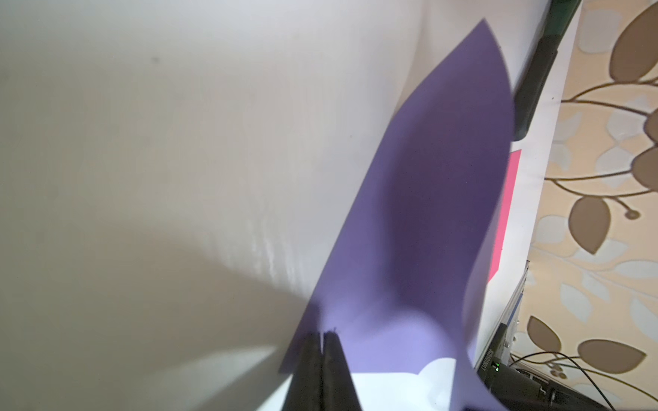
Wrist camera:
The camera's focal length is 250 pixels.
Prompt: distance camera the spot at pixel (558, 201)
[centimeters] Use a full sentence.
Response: The z-distance from the camera to the spot at pixel (558, 201) is 53.5 centimeters.

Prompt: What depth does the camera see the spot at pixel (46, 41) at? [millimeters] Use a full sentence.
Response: The distance between the lens and the spot at pixel (46, 41) is 38 millimeters.

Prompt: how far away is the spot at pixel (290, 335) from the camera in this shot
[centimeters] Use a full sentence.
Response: Relative to the camera, the spot at pixel (290, 335) sits at a depth of 9.0 centimeters.

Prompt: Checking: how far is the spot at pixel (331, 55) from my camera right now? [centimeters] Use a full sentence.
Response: The spot at pixel (331, 55) is at a depth of 7.2 centimeters.

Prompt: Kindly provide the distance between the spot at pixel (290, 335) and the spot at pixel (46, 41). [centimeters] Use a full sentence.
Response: The 3D distance between the spot at pixel (290, 335) and the spot at pixel (46, 41) comes to 9.1 centimeters.

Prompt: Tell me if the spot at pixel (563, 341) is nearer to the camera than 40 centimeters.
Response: no

